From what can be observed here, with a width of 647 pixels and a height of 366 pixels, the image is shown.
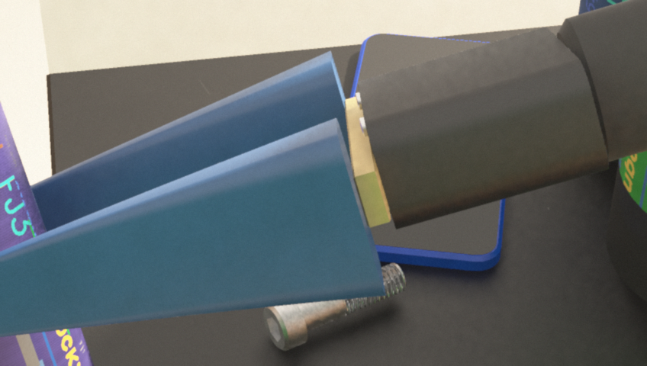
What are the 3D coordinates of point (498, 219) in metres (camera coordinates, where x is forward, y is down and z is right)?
(0.608, 0.014, 0.070)

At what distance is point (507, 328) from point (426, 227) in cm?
5.6

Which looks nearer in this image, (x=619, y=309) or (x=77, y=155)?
(x=619, y=309)

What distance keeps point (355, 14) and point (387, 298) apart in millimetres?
460

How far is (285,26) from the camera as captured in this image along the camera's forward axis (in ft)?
3.326

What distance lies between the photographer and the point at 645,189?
22.02 inches

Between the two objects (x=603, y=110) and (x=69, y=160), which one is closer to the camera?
(x=603, y=110)

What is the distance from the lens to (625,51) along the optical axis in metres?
0.390

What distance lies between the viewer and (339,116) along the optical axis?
1.464 ft

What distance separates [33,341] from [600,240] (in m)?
0.280

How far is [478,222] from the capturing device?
1.989ft

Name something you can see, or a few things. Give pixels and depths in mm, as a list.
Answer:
- bolt (313, 316): 560 mm

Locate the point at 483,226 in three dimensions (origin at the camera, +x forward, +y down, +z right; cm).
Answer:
(60.4, 1.7, 6.4)

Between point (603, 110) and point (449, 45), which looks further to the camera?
point (449, 45)

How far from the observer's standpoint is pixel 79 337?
1.393 feet

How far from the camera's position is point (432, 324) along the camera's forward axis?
1.885 ft

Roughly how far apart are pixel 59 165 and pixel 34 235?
238 mm

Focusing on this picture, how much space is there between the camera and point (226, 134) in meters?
0.447
